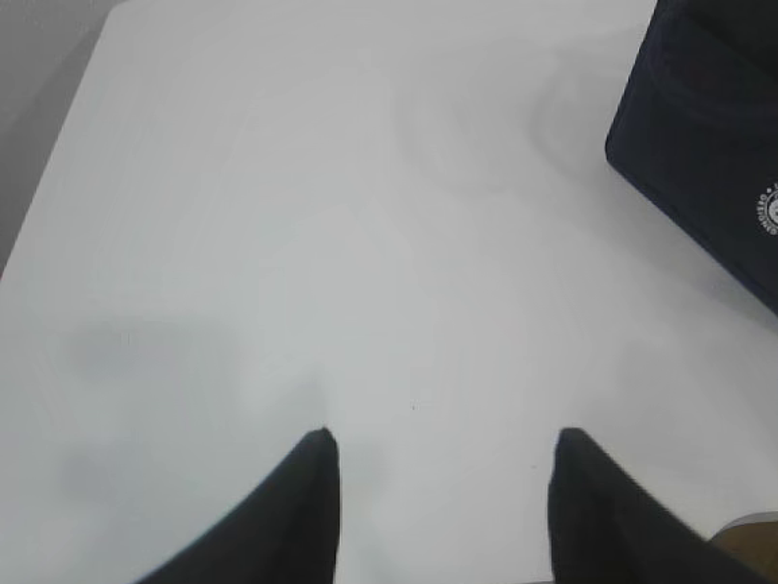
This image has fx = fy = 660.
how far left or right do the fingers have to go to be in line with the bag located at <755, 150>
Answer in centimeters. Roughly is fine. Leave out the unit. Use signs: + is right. 18
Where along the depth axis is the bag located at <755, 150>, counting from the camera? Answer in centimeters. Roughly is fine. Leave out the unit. 39
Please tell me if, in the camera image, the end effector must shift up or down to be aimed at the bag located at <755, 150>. up
